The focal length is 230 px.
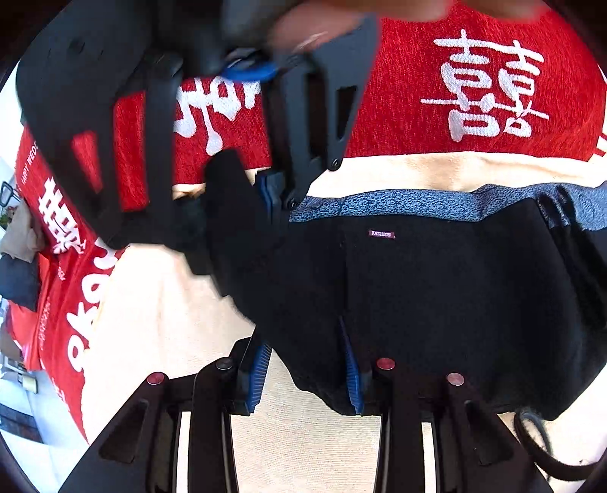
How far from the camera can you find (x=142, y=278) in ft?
0.891

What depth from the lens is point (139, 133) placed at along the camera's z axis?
9.05 inches

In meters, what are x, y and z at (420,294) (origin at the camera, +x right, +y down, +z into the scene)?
(0.090, 0.028, 0.164)

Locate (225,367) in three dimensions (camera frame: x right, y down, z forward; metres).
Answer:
(-0.029, 0.040, 0.075)

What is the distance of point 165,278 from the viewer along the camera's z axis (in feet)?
0.842

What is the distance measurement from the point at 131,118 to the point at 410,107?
0.355 m

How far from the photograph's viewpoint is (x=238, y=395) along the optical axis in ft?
0.225

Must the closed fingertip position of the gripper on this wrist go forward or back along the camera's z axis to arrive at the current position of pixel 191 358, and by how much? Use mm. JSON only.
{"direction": "forward", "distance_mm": 64}

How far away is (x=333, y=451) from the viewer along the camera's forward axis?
0.126 m

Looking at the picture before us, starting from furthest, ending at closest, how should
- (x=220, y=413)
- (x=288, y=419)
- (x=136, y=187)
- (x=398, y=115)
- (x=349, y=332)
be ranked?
(x=136, y=187) > (x=398, y=115) > (x=288, y=419) > (x=349, y=332) > (x=220, y=413)

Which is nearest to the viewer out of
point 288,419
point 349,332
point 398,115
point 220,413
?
point 220,413

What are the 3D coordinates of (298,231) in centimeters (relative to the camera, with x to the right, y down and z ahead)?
(-0.6, -2.6, 22.6)

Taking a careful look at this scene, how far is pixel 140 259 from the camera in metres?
0.293

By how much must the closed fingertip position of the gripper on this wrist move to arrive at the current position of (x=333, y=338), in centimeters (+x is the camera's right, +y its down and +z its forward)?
(1.3, 0.1, -3.1)

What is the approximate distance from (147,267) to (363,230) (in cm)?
29.1

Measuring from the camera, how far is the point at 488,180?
197 mm

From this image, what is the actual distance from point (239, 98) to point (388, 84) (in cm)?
16.1

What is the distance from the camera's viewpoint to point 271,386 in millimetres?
165

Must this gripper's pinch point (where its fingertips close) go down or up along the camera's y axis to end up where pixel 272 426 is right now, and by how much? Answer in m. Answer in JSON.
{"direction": "down", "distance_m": 0.096}

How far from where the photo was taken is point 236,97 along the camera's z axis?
0.676 feet

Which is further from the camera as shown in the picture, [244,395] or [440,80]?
[440,80]

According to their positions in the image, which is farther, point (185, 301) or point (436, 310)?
point (185, 301)

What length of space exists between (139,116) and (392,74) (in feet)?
1.041

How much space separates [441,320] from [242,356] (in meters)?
0.143

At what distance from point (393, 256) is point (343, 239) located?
48 mm

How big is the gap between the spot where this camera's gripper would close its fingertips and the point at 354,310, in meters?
0.054
